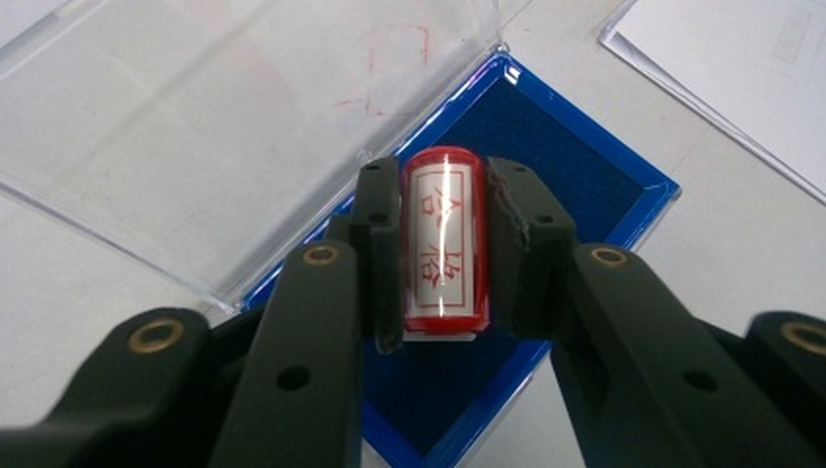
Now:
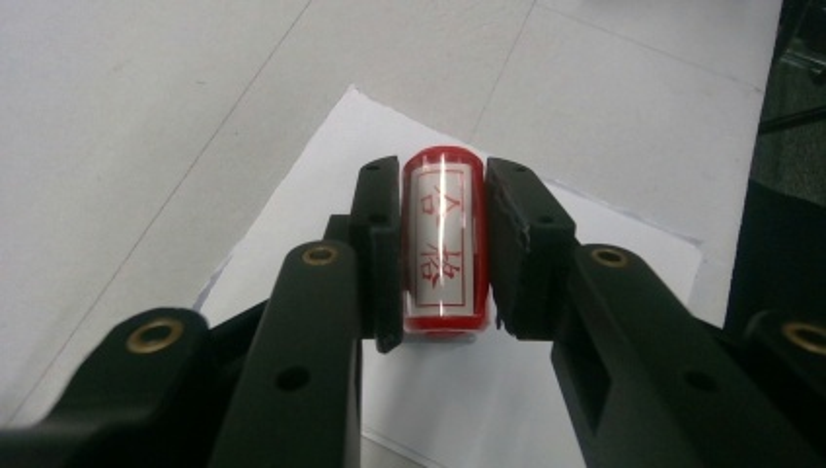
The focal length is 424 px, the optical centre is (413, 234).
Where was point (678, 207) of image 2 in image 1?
out of view
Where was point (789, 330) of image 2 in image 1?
on the gripper
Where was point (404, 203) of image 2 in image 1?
moved
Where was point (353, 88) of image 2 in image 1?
out of view
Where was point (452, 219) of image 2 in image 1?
moved
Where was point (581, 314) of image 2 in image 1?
on the gripper
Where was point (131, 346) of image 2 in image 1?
on the gripper
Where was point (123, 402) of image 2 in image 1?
on the gripper
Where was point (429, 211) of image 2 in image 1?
moved
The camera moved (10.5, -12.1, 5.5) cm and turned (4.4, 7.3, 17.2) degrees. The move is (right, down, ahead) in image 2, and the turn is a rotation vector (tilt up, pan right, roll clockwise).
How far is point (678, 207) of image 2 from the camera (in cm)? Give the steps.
In image 1: out of view, so can't triangulate
Estimated depth ~ 16.2 cm
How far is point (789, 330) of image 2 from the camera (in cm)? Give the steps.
In image 1: it moves with the camera, so can't triangulate
Estimated depth ~ 6.3 cm
